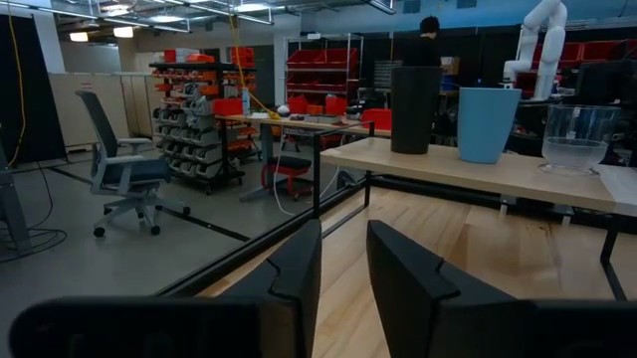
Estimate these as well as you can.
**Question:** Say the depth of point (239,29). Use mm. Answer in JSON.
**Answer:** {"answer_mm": 4849}

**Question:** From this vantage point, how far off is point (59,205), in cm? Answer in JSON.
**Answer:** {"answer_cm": 272.1}

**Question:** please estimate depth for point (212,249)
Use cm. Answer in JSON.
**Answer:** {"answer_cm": 210.4}

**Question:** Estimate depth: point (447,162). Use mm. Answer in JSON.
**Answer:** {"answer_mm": 461}

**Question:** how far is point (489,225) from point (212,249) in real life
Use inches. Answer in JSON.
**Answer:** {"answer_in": 72.8}

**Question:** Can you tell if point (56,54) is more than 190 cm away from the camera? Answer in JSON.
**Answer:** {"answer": true}

